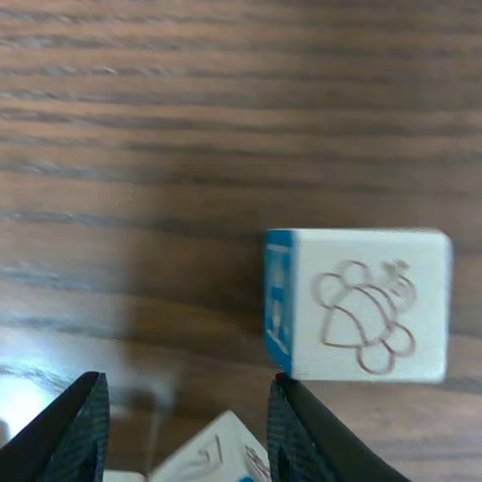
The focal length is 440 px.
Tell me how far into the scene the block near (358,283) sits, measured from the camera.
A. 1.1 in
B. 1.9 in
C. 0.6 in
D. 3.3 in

D

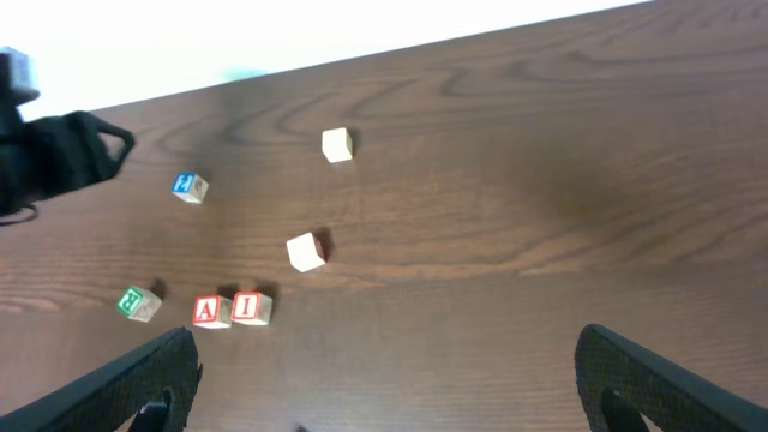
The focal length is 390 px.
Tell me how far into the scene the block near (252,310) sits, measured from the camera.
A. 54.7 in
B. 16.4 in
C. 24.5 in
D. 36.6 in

B

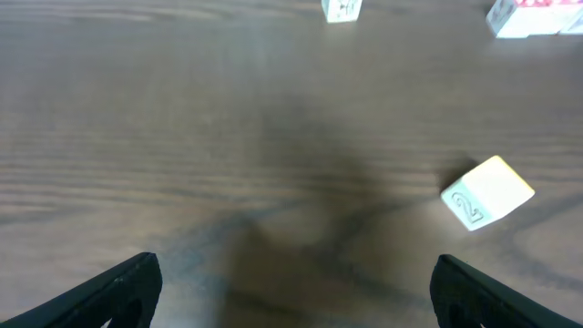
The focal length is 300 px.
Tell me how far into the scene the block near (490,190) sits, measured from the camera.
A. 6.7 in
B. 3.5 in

A

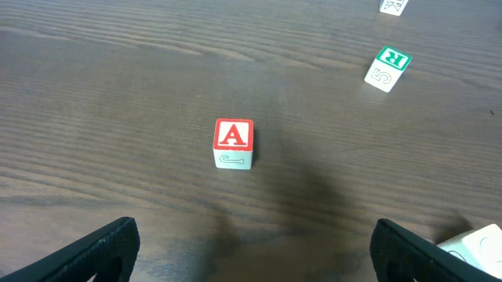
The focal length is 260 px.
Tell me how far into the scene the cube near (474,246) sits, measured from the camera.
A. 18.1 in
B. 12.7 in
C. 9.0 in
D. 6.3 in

D

